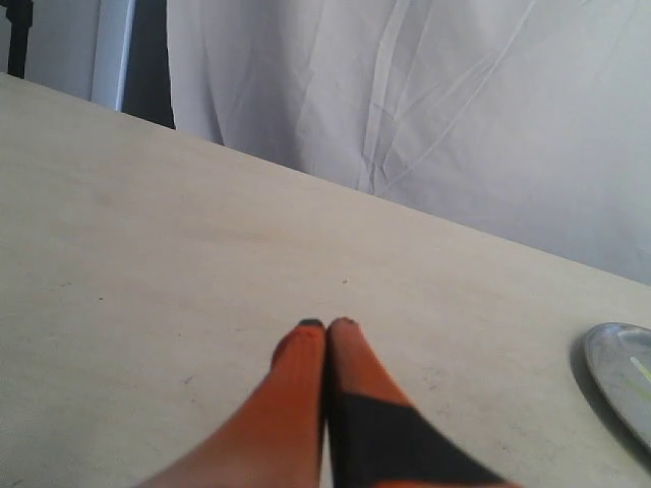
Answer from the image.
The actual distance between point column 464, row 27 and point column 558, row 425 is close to 481 millimetres.
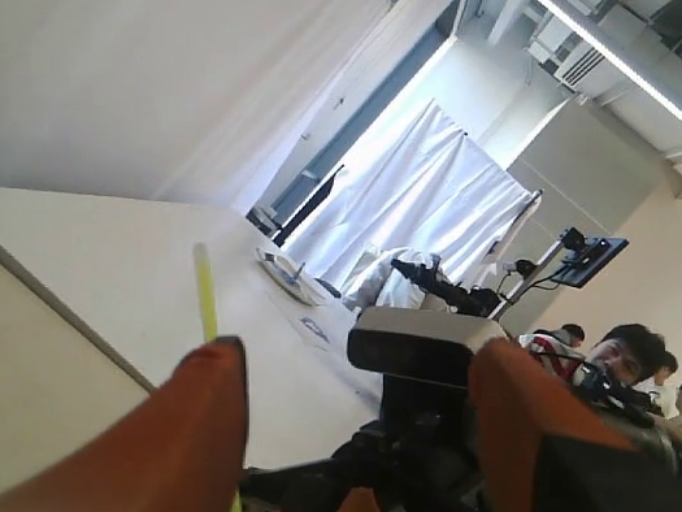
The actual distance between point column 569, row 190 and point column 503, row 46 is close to 1207 millimetres.
